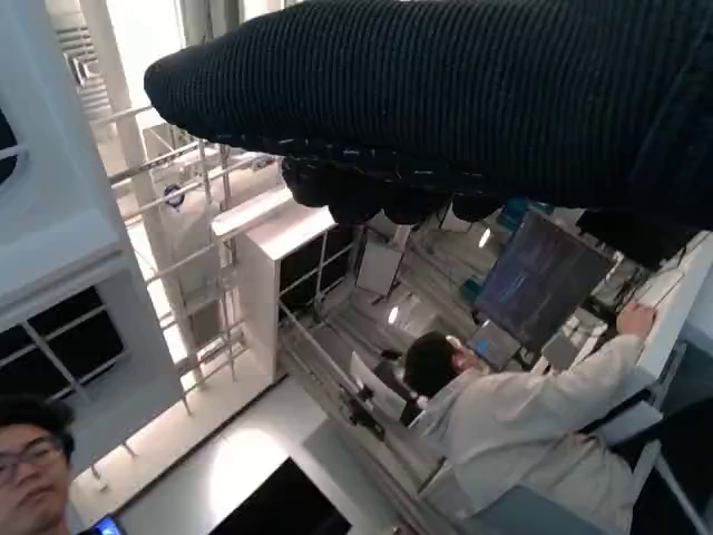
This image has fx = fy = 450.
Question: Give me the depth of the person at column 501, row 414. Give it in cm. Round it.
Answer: About 106 centimeters from the camera.

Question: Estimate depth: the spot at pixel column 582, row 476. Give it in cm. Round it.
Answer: Approximately 105 centimeters.

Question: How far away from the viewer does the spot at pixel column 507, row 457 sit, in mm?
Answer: The spot at pixel column 507, row 457 sits about 1052 millimeters away.

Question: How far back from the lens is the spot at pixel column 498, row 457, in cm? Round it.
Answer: Somewhere near 106 centimeters.

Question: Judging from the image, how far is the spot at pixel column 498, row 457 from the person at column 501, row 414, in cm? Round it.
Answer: 10 centimeters or so.

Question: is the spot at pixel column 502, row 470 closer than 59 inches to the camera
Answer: Yes

